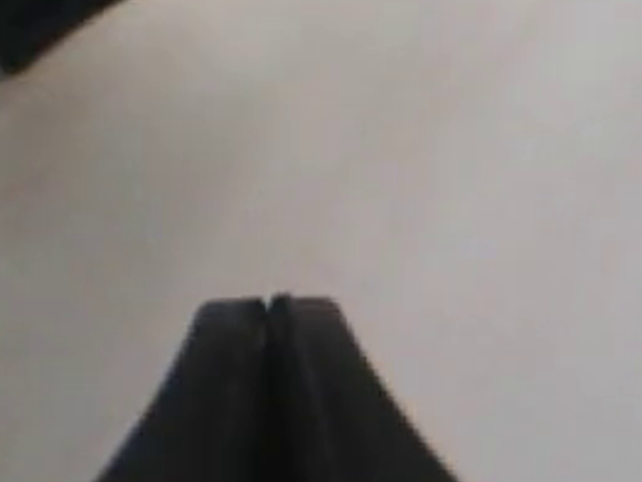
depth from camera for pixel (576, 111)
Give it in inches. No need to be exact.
~8 inches
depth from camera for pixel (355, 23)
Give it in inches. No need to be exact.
~8 inches
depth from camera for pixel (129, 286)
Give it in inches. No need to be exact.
~8 inches
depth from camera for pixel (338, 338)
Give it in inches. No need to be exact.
~4 inches
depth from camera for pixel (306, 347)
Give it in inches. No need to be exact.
~4 inches
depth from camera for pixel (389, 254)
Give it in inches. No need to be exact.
~7 inches
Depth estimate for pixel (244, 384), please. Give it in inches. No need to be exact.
~4 inches
